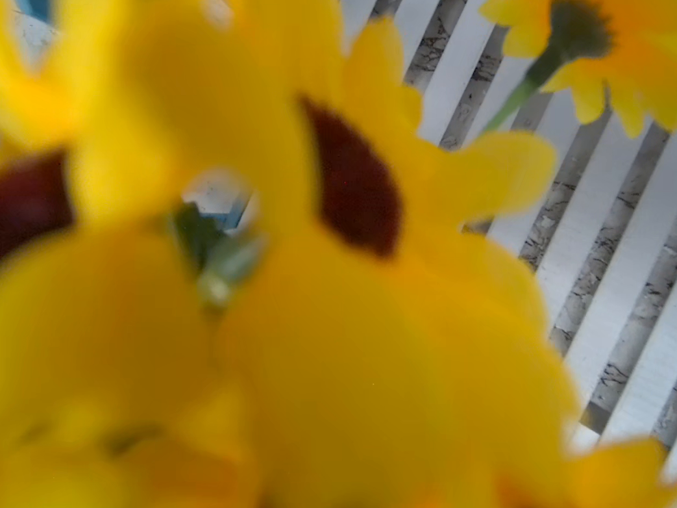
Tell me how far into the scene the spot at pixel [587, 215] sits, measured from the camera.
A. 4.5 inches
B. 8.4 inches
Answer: B.
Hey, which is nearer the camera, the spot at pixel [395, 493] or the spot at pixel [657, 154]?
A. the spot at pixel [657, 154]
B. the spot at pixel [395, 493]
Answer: B.
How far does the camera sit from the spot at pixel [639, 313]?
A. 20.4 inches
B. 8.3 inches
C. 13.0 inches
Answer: B.
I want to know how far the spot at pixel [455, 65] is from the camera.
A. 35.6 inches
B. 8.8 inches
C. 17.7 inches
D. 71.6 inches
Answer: B.
